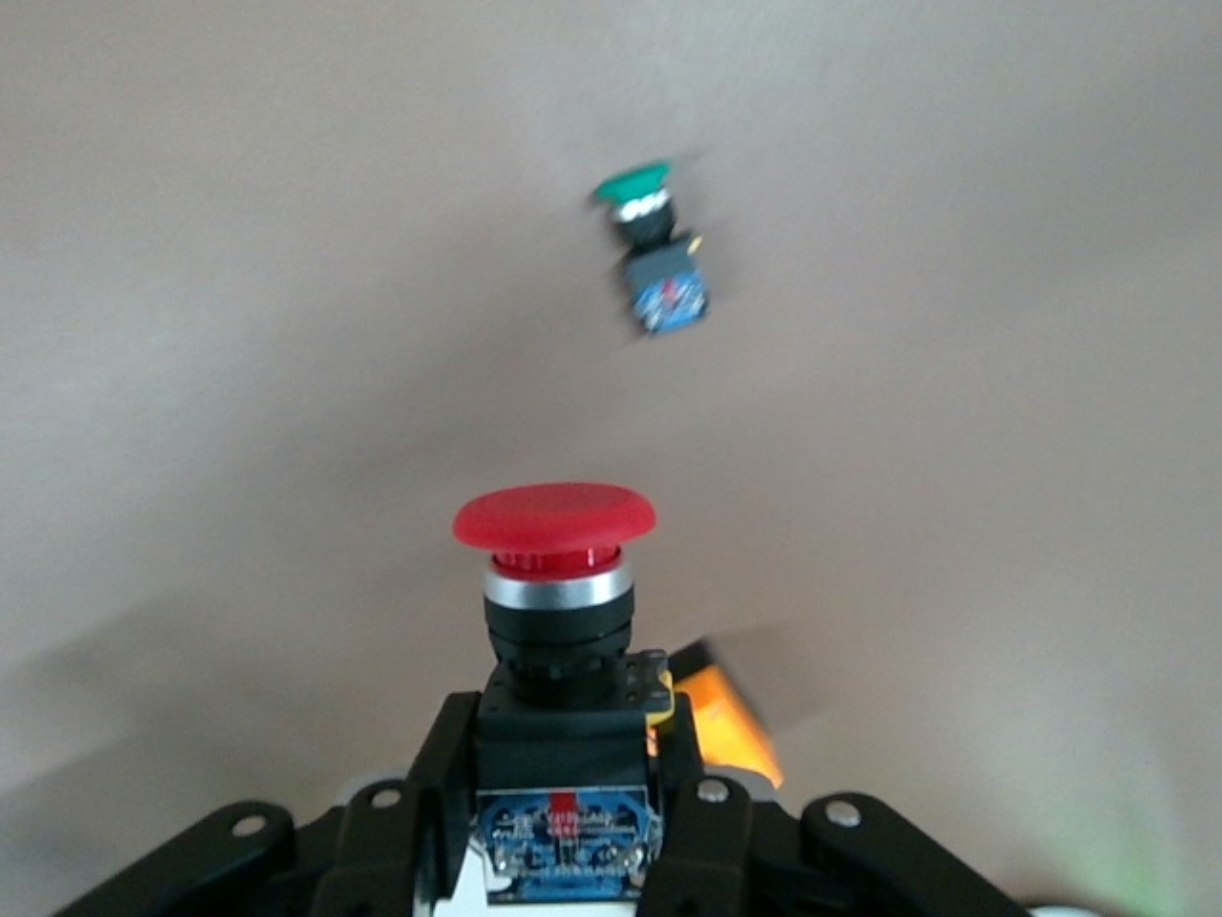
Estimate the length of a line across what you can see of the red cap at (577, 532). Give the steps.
True span ≈ 3.9 cm
Edge pixels: (453, 532), (646, 532)
Apparent span = 646 - 453 = 193 px
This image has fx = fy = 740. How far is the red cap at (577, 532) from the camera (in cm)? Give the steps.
Distance from the camera = focal length · true span / apparent span = 740 · 3.9 / 193 = 15.0 cm
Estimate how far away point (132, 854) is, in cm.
54.2
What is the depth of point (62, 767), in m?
0.51
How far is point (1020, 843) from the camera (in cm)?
55.1
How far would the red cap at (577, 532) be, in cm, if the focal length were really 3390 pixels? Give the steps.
Distance from the camera = focal length · true span / apparent span = 3390 · 3.9 / 193 = 68.5 cm
